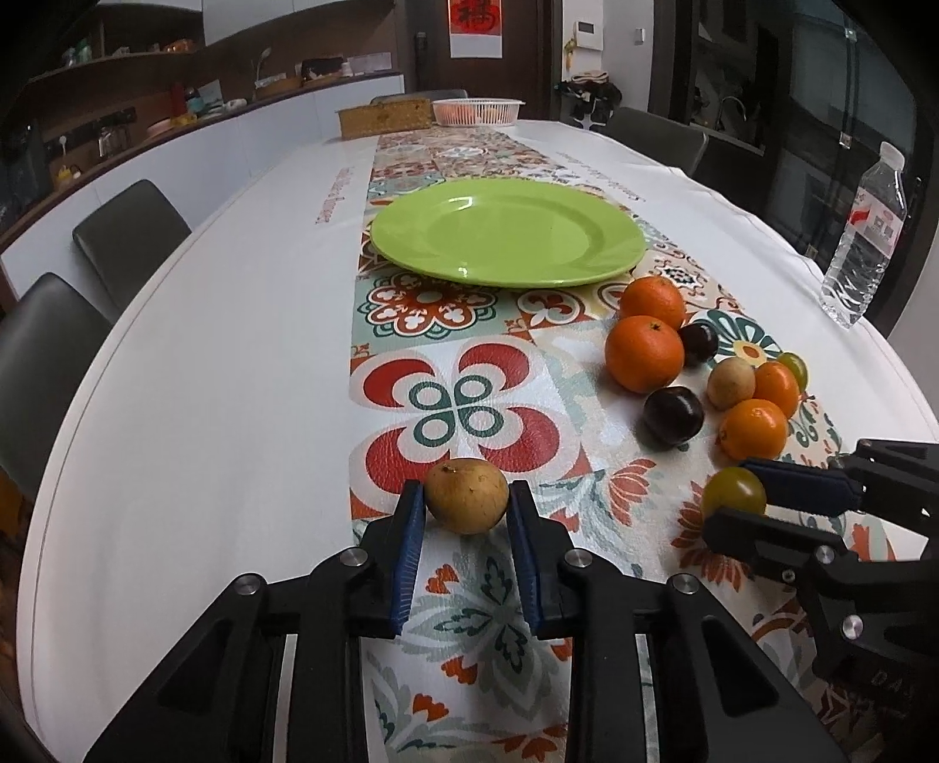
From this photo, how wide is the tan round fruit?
2.7cm

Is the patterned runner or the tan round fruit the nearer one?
The tan round fruit

